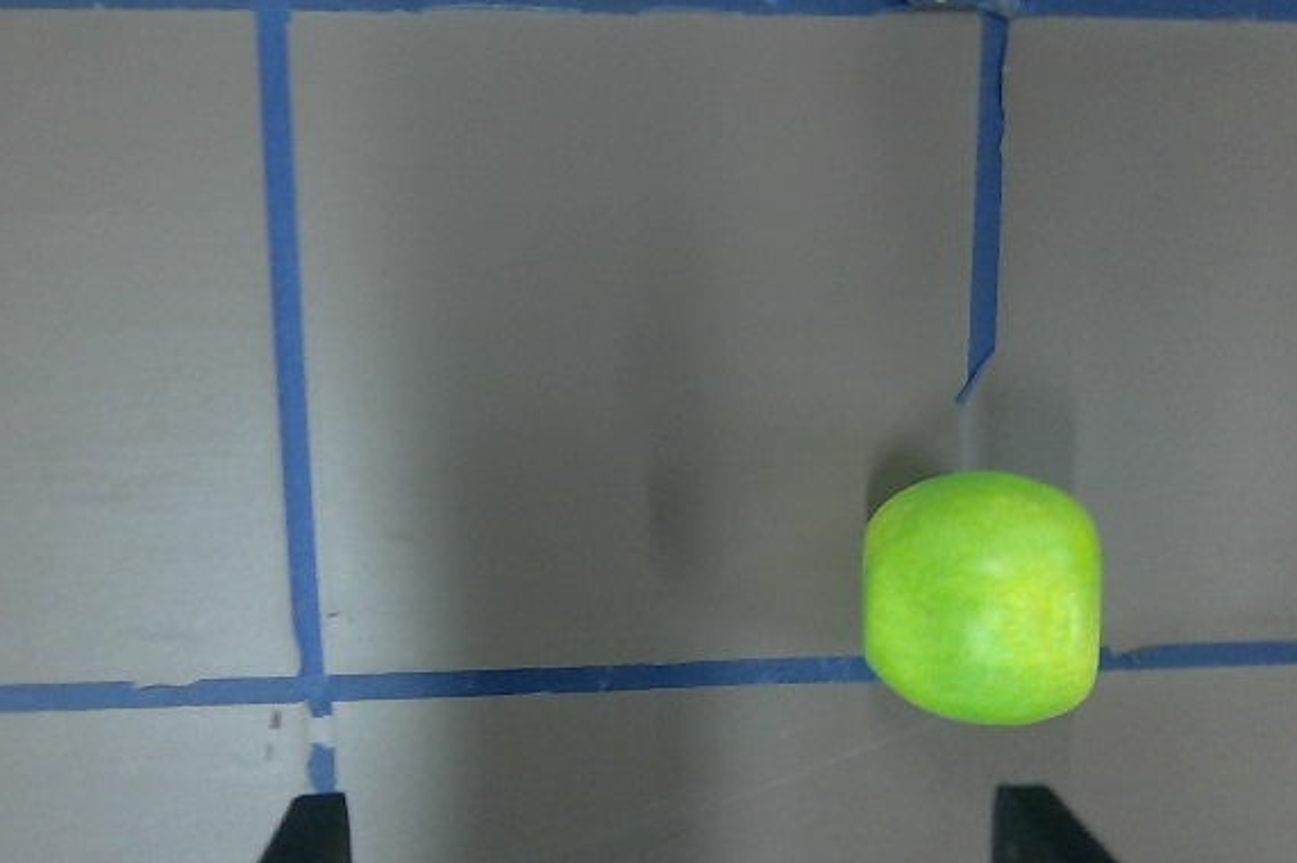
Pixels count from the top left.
Let me know whether the green apple at [982, 559] exceeds 4 cm in width. Return JSON.
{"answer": true}
